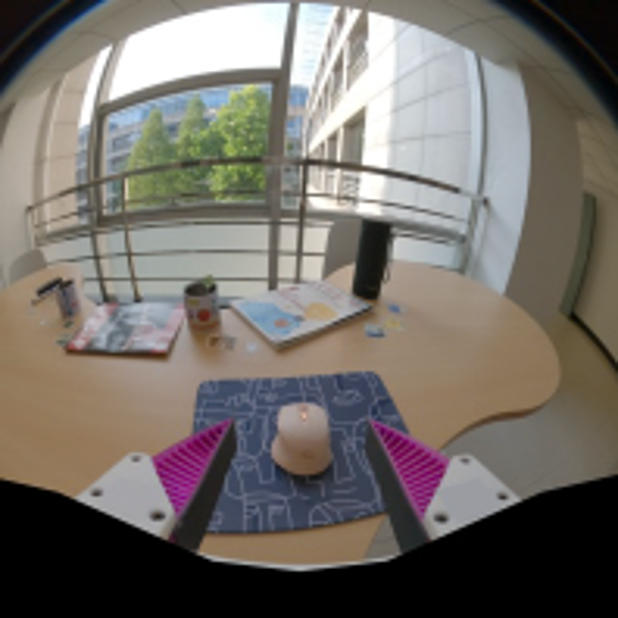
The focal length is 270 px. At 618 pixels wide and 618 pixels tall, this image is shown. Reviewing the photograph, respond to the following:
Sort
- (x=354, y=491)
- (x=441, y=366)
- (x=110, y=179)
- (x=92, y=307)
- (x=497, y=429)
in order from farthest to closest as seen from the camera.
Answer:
(x=110, y=179) > (x=497, y=429) > (x=92, y=307) > (x=441, y=366) > (x=354, y=491)

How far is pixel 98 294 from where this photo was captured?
1938 millimetres

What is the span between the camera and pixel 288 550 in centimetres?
19.7

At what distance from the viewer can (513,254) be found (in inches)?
56.79

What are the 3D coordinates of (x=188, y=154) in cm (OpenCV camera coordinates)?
(-82.4, -109.7, 154.8)

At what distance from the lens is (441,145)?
205.8 centimetres

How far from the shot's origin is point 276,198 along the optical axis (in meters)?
1.726

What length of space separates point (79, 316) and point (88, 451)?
45.3 centimetres

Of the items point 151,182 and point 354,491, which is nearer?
point 354,491

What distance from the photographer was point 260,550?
0.193 meters

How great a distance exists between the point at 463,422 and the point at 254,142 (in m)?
1.885

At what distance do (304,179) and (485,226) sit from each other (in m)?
1.405

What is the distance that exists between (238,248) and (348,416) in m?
1.700

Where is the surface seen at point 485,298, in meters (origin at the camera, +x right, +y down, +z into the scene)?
(0.650, -0.049, 0.853)

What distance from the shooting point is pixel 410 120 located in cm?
230.7

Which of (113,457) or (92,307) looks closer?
(113,457)

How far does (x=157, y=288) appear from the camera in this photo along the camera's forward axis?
6.370 ft

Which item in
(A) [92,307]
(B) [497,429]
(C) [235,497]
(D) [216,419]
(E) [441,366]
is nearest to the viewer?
(C) [235,497]

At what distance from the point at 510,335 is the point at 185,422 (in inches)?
32.36

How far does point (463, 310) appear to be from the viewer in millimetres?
739

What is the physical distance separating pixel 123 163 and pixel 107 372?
1987 millimetres

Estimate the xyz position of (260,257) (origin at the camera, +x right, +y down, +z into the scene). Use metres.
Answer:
(-0.345, -0.373, 1.923)

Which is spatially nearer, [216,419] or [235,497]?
[235,497]
